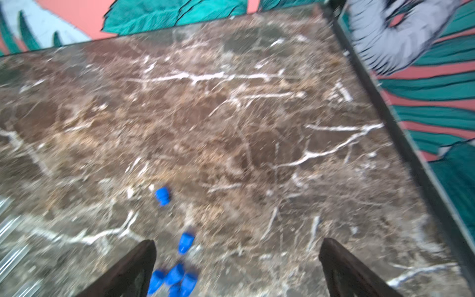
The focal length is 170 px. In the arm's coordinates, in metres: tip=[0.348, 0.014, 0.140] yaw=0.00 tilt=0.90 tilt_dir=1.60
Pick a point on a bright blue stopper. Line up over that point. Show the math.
Bright blue stopper: pixel (157, 277)
Spot straight below the gripper: (239, 241)
Offset right in the image ≈ -0.097 m
Offset up in the image ≈ -0.036 m
Image right, in the arm's axes = (cos(yaw), sin(yaw)) = (cos(0.00), sin(0.00)) = (1.000, 0.000)
Image up, in the arm's axes = (-sin(yaw), cos(yaw)) = (0.000, 1.000)
Move = offset right · image right + offset up · image up = -0.097 · (1.000, 0.000) + (-0.036) · (0.000, 1.000) = (-0.097, -0.036) m
Target = tip + move = (0.348, 0.014) + (-0.097, -0.036) = (0.251, -0.022) m
Length of the move = √((-0.097)² + (-0.036)²) = 0.103 m
Lined up before the move (within 0.02 m)? 0.103 ≥ 0.02, so no
